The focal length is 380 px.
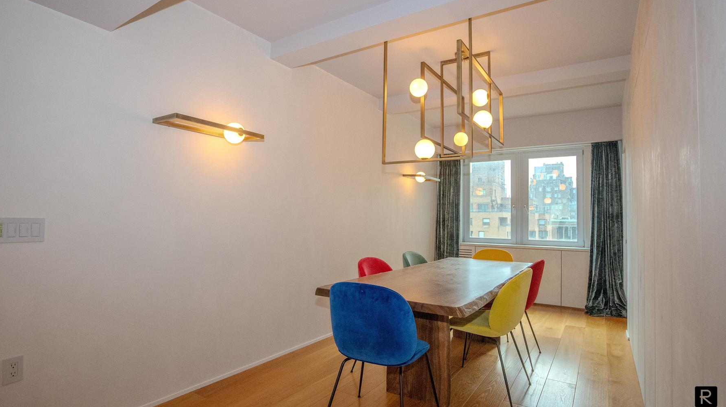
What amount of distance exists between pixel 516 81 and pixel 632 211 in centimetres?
171

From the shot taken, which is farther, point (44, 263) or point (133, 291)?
point (133, 291)

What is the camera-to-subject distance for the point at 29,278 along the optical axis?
6.44ft

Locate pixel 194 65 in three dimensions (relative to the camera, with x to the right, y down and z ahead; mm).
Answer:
(-1215, -994, 2764)

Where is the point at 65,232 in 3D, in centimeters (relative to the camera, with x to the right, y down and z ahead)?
(-164, 16, 210)

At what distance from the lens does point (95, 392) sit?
2.18m

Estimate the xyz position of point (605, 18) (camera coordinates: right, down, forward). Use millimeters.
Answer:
(1817, -1382, 2922)

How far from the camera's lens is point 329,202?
13.3 feet

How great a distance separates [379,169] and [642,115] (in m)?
2.86

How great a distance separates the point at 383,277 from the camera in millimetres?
2815

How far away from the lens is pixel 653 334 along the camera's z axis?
2047mm

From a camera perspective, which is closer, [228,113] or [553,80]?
[228,113]

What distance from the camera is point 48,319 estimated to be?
2.02 metres

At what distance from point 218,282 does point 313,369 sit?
1.05m

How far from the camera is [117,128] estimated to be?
7.63ft

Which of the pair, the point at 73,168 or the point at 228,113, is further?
the point at 228,113

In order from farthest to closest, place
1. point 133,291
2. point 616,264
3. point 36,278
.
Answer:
1. point 616,264
2. point 133,291
3. point 36,278

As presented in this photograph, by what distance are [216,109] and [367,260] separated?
173 cm

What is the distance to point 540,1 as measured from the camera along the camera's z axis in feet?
8.65

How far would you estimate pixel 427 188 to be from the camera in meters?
6.29

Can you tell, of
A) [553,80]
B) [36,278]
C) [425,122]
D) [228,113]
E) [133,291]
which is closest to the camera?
[36,278]

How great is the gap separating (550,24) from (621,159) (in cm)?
298

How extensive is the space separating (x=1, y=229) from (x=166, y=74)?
131 cm
